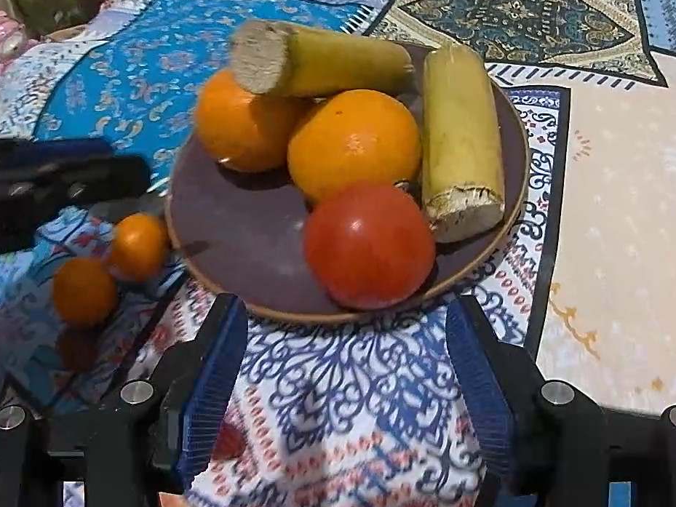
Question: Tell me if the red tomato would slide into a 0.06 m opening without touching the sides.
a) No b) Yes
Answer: b) Yes

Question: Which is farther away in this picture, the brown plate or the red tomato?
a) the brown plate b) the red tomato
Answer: a) the brown plate

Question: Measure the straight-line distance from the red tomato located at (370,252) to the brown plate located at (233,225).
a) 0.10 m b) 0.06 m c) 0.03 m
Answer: a) 0.10 m

